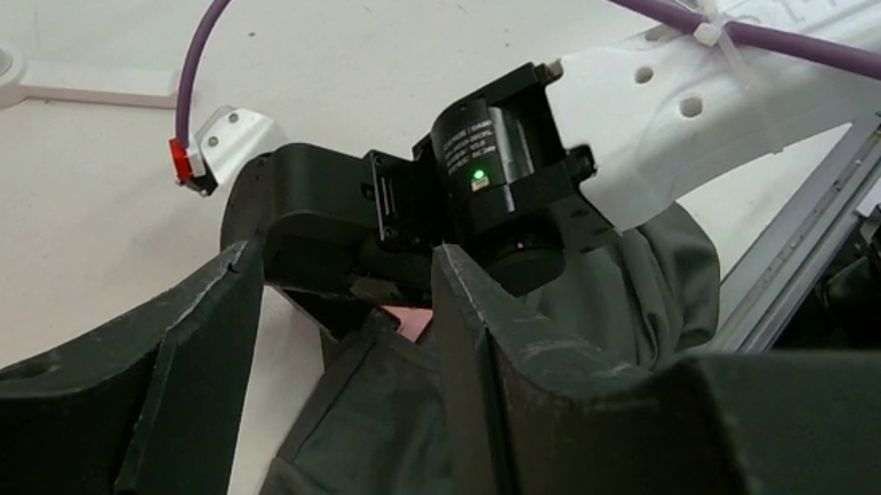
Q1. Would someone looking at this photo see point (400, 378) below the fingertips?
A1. yes

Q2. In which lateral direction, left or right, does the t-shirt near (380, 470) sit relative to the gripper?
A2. right

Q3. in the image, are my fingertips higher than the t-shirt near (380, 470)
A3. yes

